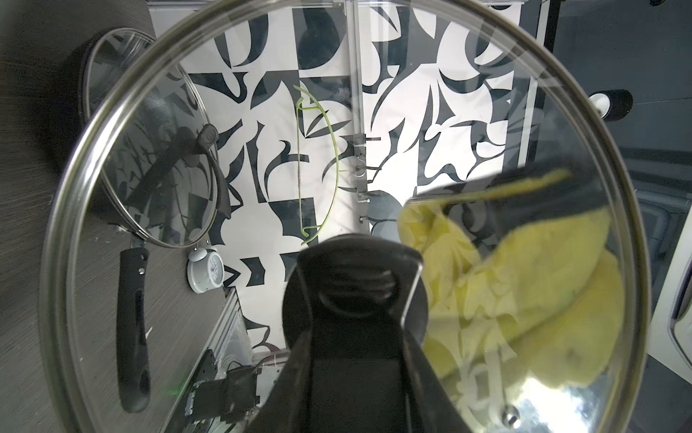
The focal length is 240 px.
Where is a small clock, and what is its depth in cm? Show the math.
Position in the image: (205, 263)
Opposite edges: (203, 248), (207, 290)
Span in pixels = sqrt((207 - 203)**2 + (290 - 248)**2) = 42 px
Physical span ~ 9.4 cm
Distance from the camera = focal length * physical span / span in pixels = 240 * 9.4 / 42 = 53.7 cm
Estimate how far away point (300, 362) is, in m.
0.08
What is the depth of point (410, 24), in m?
0.66
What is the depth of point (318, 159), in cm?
70.2
